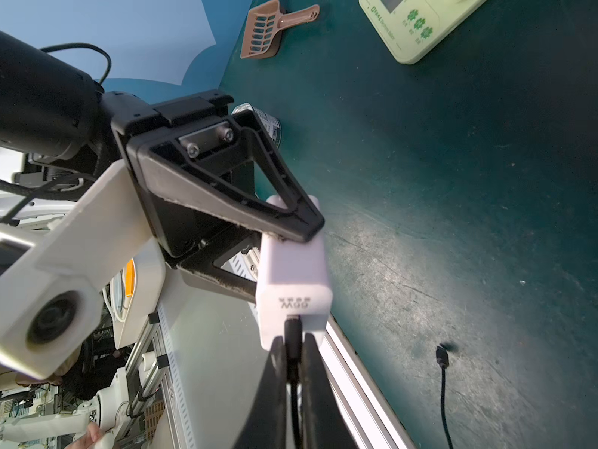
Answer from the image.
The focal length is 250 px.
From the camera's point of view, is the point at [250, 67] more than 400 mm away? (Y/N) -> Y
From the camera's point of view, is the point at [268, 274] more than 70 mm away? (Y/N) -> Y
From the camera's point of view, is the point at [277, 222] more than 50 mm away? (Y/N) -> Y
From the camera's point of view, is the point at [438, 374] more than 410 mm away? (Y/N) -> N
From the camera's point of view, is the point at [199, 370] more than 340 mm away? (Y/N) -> Y
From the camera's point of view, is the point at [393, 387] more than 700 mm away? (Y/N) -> N
